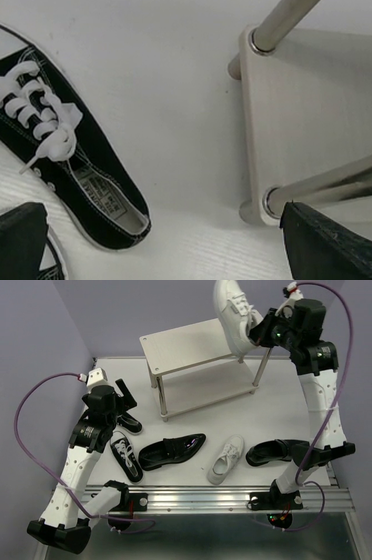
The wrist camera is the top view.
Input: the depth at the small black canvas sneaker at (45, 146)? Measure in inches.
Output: 12.7 in
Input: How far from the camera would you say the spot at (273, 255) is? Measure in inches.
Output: 17.5 in
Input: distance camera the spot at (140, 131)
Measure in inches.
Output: 17.4 in
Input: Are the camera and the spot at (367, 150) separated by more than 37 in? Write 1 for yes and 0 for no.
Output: 0
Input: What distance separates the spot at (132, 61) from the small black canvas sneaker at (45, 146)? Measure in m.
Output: 0.170 m
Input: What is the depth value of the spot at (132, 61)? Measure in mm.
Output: 460 mm
